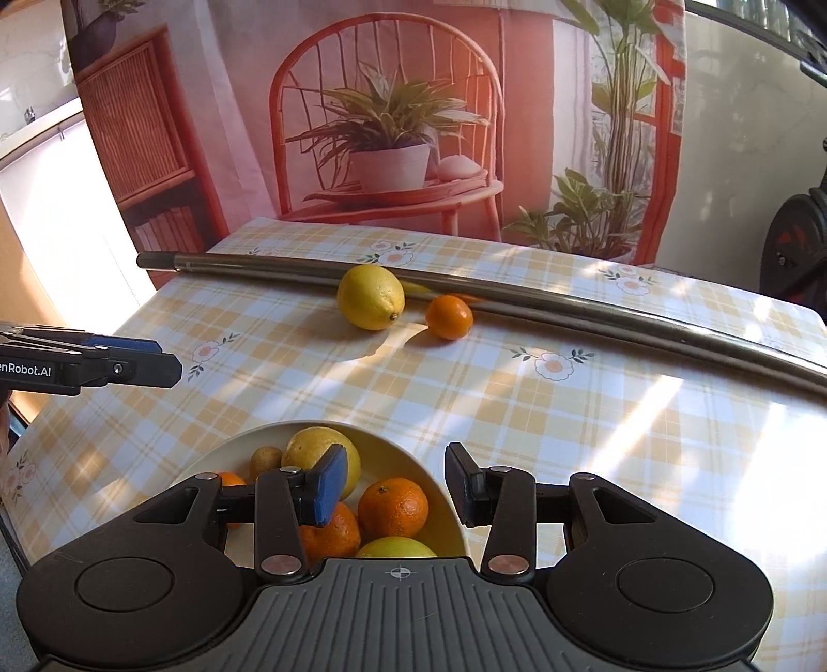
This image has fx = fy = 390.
Q: If this image were projected onto a thin translucent screen, which side of the kiwi would the tangerine at x=394, y=505 seem to be on, right or left, to someone standing behind the screen?
A: left
Q: Looking from the camera, should the label 'the kiwi is on the left of the tangerine at x=394, y=505' be rejected?
A: no
